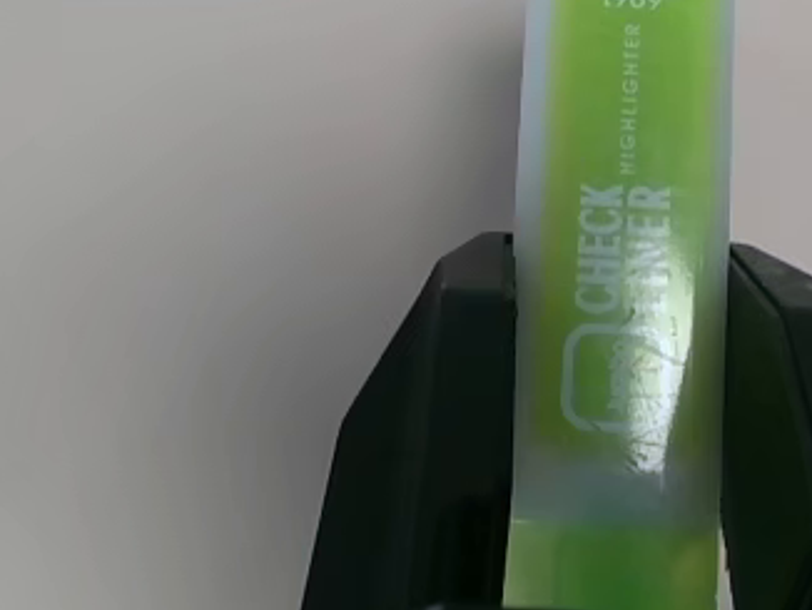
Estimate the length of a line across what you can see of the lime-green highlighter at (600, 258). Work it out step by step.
Actual size ~ 2.3 cm
Endpoints: (517, 256), (726, 263)
Size in the image = sqrt((726 - 517)**2 + (263 - 256)**2) = 209 px
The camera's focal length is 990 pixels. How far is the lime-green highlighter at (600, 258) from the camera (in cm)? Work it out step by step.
Distance = focal length * actual size / size in the image = 990 * 2.3 / 209 = 10.9 cm
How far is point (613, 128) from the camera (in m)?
0.106
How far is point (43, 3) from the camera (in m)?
0.182
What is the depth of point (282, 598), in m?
0.158
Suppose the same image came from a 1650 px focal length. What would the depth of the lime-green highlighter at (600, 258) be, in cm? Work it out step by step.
Distance = focal length * actual size / size in the image = 1650 * 2.3 / 209 = 18.2 cm
